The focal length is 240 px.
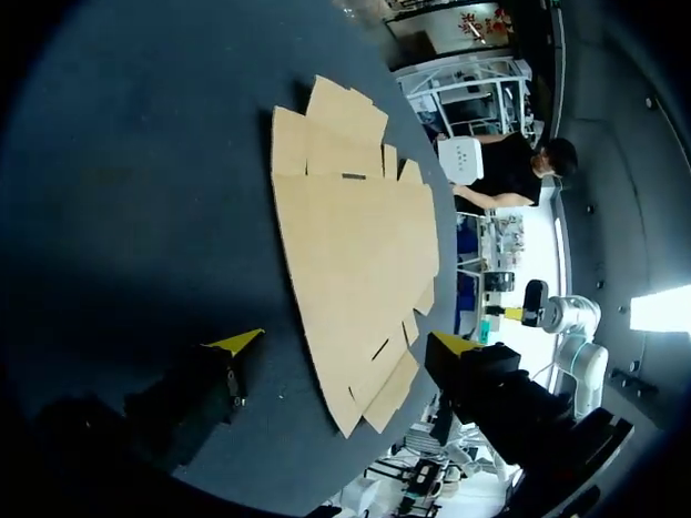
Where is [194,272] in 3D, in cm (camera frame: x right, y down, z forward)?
(-7.3, 0.7, 9.7)

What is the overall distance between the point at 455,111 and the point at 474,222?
7.541ft

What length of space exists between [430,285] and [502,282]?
4181 millimetres

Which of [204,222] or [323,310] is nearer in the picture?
[204,222]

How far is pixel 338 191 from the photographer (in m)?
0.192

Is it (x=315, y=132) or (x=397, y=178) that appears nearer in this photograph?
(x=315, y=132)

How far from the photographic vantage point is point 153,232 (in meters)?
0.079

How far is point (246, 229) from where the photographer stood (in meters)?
0.123

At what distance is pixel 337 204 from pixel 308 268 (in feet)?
0.206

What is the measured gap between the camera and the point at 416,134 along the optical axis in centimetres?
42.3

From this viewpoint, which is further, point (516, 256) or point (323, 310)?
point (516, 256)

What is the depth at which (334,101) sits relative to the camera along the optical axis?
16.9 centimetres

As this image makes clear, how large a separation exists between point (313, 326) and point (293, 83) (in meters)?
0.190

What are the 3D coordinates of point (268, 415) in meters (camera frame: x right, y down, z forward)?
(-0.051, 0.104, 0.124)

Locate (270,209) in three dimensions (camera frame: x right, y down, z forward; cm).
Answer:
(-4.6, -3.0, 13.6)

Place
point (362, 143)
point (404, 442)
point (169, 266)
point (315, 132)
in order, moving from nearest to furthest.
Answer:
1. point (169, 266)
2. point (315, 132)
3. point (362, 143)
4. point (404, 442)

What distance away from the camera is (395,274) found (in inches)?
11.29

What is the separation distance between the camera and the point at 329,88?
0.158 m

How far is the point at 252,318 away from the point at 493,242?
494.4 cm

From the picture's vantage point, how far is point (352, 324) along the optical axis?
205 mm

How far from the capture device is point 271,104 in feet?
0.429

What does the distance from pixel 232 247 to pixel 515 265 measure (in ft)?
16.616

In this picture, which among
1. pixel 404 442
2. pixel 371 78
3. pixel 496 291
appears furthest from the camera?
pixel 496 291
